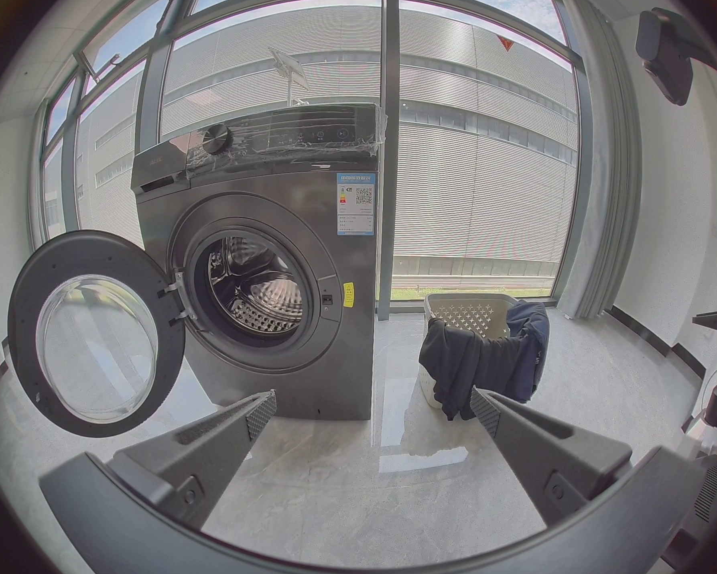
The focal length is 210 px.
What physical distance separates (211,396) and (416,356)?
0.864 metres

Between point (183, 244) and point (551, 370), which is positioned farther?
point (551, 370)

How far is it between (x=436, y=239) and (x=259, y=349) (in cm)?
109.0

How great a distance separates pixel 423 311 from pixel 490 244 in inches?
24.68

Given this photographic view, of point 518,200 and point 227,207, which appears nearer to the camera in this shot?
point 227,207

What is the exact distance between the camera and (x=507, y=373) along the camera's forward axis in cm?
51.5

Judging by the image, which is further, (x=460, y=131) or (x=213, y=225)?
(x=460, y=131)

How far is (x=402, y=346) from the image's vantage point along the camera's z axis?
0.996 m

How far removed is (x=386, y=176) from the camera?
896mm

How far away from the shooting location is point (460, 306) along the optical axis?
74.0cm

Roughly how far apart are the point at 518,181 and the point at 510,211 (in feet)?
0.665

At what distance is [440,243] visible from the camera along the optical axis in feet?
3.912

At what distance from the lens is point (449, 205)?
109.3 centimetres

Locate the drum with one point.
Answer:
[253,291]

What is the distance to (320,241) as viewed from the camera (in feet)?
1.263

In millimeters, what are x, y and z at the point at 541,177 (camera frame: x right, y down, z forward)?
(1206, -735, 985)

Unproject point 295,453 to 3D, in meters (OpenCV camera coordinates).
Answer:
(-0.199, 0.506, 0.518)

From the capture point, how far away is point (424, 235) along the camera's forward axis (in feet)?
3.844
